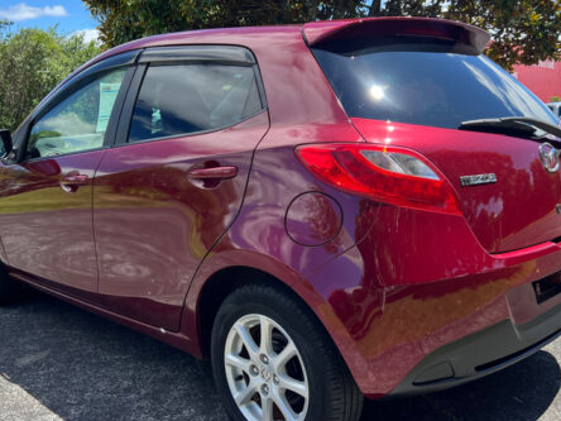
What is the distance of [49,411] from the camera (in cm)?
294

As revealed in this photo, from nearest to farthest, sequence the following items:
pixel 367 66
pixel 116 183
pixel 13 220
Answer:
pixel 367 66
pixel 116 183
pixel 13 220

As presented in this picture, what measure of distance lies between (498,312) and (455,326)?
199 mm

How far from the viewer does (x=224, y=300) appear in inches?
102

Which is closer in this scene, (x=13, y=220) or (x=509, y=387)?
(x=509, y=387)

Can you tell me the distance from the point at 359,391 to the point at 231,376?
0.60m

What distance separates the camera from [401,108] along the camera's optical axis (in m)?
2.32

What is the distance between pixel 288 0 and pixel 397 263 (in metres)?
9.29

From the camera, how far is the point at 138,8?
31.6 feet

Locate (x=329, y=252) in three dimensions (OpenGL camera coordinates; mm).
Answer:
(167, -144, -2109)

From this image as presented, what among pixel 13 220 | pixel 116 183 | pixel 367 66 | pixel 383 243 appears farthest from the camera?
pixel 13 220

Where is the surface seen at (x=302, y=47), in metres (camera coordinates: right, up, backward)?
(0.09, 0.67, -2.48)

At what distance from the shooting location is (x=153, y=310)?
2939mm

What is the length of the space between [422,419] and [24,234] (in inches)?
105

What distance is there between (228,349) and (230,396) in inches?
8.2

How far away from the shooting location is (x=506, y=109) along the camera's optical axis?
2.63 meters

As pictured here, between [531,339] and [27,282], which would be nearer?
[531,339]

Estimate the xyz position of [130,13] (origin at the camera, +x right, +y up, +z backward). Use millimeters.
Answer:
(-2425, 3192, -9791)

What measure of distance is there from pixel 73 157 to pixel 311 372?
1.95 metres

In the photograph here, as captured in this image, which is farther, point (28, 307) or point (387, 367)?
point (28, 307)

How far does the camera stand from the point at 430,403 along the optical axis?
9.70ft

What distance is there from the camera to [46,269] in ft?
12.3

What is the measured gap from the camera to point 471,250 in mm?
2162
